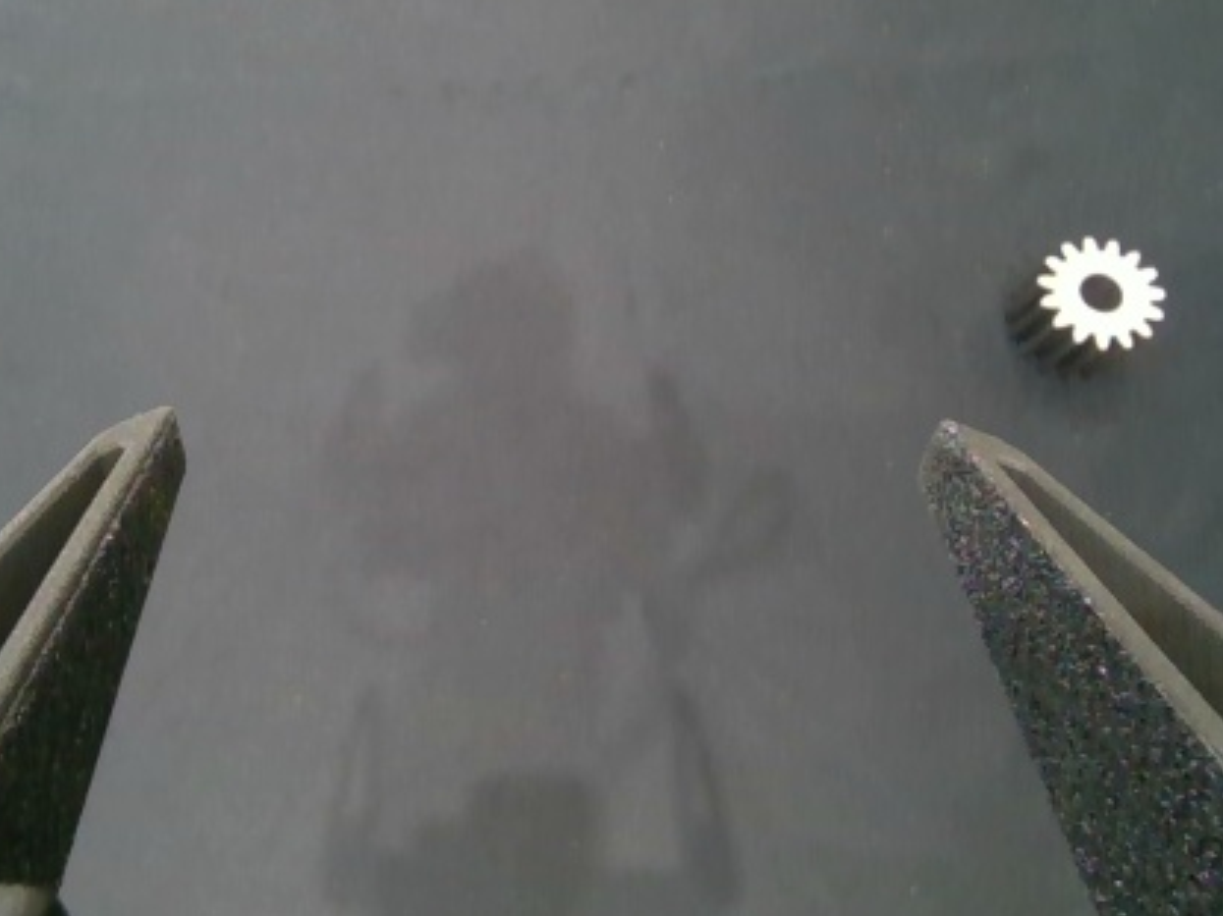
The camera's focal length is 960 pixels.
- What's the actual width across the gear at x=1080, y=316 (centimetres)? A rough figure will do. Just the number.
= 4
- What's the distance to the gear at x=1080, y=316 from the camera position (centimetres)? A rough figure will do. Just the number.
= 33
